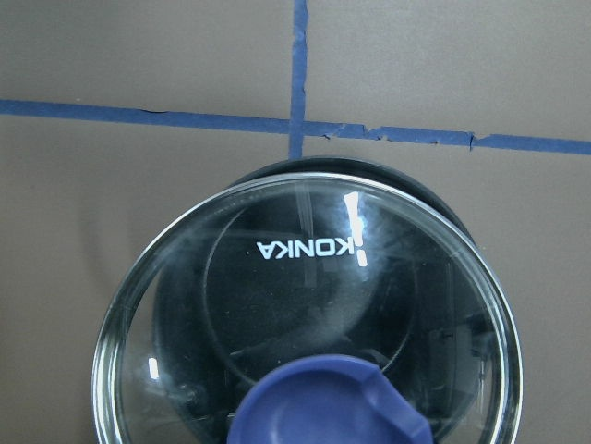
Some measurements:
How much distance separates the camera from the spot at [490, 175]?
31.3 centimetres.
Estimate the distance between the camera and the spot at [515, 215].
31.6 centimetres.
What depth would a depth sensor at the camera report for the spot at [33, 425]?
29.6 centimetres.
